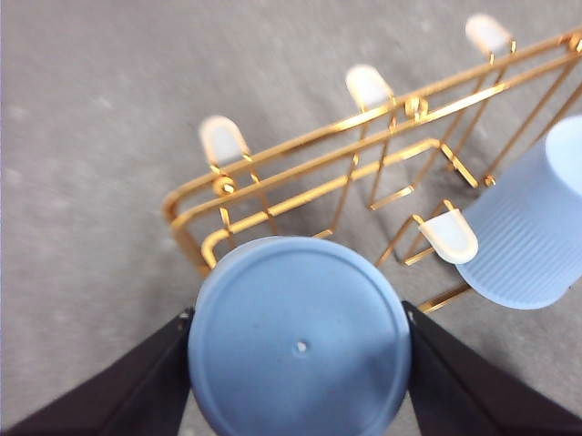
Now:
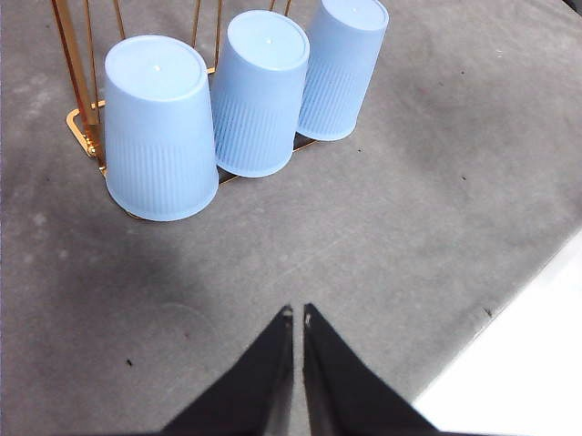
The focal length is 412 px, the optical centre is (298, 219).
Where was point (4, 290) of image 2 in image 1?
out of view
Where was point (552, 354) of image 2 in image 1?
out of view
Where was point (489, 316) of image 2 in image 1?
out of view
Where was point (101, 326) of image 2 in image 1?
out of view
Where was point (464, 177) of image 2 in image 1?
out of view
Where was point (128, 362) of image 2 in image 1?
out of view
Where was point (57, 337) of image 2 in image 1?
out of view
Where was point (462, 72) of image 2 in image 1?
out of view
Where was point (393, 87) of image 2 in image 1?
out of view
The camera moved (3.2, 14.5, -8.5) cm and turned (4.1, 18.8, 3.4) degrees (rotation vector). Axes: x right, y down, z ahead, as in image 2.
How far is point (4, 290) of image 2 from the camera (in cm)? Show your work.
Match in image 1: out of view, so can't triangulate
Depth by eye ≈ 29.9 cm
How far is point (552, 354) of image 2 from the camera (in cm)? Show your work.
Match in image 1: out of view, so can't triangulate
Depth by eye ≈ 39.7 cm
